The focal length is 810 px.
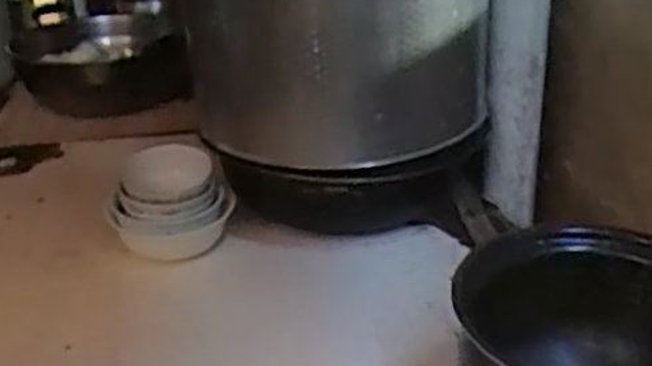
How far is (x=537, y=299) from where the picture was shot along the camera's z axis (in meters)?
0.720

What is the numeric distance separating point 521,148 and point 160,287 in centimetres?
51.4

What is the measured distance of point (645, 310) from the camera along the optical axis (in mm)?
721

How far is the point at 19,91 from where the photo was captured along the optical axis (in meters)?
1.517

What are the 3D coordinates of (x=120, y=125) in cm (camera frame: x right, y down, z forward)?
(-37.5, -10.5, 145.9)

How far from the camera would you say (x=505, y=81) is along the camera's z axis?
1.079m

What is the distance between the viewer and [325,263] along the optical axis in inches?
38.62

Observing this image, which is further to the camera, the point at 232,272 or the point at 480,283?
the point at 232,272

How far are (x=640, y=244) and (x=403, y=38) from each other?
0.340 m

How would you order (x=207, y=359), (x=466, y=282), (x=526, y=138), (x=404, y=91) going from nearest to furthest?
(x=466, y=282), (x=207, y=359), (x=404, y=91), (x=526, y=138)

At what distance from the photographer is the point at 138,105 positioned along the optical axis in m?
1.452

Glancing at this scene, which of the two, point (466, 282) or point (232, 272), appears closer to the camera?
point (466, 282)

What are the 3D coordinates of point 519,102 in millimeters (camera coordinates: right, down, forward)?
(257, -107, 1081)

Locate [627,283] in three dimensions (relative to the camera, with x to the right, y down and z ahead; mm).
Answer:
(263, 88, 719)

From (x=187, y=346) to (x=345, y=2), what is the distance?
1.339ft

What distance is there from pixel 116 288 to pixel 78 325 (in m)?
0.081

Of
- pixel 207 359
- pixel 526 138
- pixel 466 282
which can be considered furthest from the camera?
pixel 526 138

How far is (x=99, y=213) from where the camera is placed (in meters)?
1.059

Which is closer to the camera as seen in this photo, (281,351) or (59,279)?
(281,351)

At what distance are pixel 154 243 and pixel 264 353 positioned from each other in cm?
23.5

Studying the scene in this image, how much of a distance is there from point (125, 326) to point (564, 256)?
478mm

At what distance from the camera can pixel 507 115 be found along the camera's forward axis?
3.580 ft

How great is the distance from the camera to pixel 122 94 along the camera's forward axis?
4.724 ft
